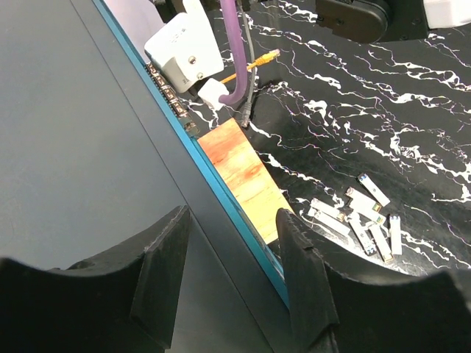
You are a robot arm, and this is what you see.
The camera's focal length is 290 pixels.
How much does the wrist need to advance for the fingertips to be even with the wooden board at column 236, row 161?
265 millimetres
